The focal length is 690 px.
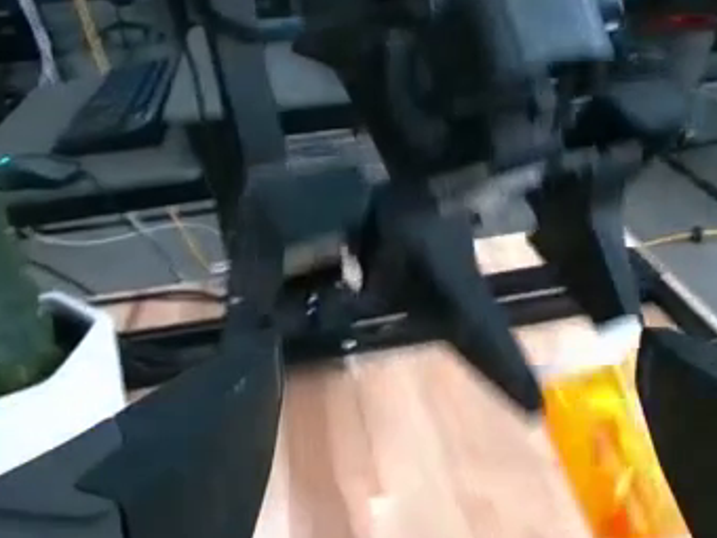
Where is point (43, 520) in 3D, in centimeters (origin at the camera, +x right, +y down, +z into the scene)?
(-2.2, 1.8, 5.1)

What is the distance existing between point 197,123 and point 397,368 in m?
0.462

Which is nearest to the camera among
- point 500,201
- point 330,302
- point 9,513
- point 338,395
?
point 9,513

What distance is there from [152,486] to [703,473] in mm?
65

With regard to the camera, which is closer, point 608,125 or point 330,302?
point 608,125

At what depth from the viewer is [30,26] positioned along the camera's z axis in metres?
3.364

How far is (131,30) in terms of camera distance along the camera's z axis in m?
3.427

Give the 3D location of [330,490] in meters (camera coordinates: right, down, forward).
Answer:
(-0.020, 0.164, 0.518)

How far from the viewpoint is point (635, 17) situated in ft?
6.886

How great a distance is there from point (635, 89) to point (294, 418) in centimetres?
41.0

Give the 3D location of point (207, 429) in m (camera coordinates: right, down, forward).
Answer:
(-0.016, 0.018, 0.077)

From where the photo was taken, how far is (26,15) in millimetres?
3364

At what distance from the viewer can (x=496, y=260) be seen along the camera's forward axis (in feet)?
2.497

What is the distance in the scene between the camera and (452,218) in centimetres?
24.7

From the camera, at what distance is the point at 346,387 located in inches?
24.32

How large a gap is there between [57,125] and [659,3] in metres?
1.834

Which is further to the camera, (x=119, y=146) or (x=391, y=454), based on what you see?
(x=119, y=146)

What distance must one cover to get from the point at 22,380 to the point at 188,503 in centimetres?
44.3

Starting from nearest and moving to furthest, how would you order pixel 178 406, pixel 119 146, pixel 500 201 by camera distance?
pixel 178 406, pixel 500 201, pixel 119 146

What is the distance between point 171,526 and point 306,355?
0.584 meters

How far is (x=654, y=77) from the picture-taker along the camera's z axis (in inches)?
11.32

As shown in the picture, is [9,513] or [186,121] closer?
[9,513]

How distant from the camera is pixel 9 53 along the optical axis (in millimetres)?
3508
